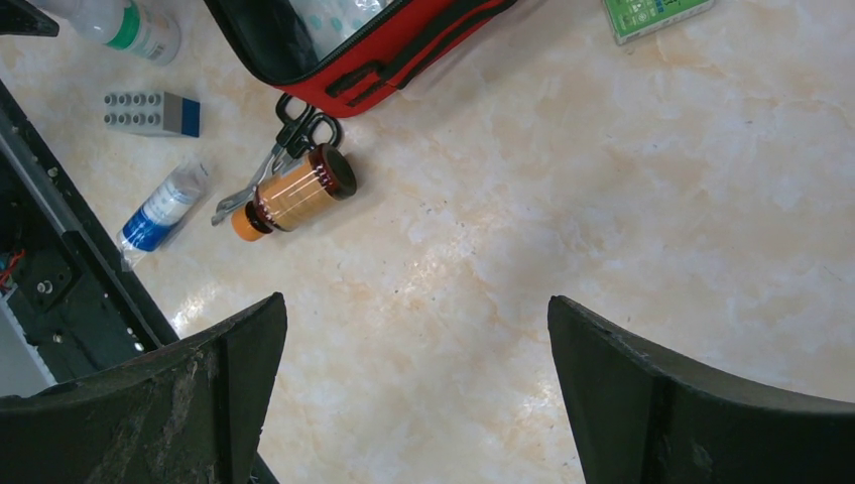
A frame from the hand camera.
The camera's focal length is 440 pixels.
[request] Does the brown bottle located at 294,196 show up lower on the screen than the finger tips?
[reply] no
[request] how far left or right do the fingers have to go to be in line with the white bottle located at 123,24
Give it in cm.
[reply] left 24 cm
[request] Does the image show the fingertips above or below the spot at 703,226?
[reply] below
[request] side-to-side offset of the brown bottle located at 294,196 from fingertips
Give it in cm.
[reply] left 9 cm
